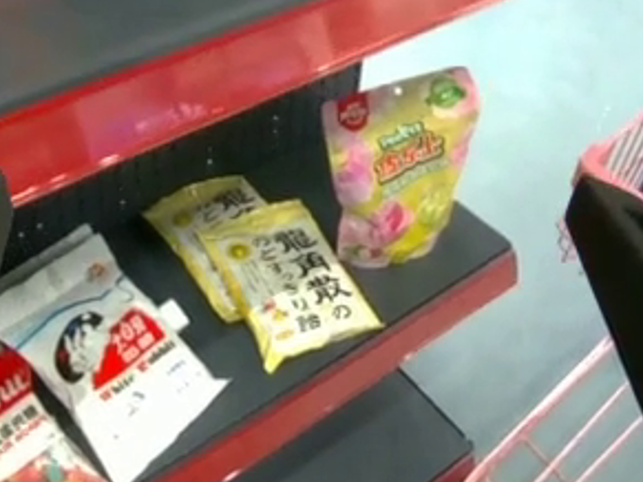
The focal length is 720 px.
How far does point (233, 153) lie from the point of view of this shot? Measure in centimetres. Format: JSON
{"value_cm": 89.1}

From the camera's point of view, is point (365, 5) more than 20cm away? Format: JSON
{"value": true}

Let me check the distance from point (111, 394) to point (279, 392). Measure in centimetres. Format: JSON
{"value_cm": 16.0}

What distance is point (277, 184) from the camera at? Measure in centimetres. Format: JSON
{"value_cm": 89.6}

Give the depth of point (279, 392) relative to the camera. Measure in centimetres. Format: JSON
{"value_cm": 70.4}

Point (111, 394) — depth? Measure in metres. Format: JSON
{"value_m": 0.646}

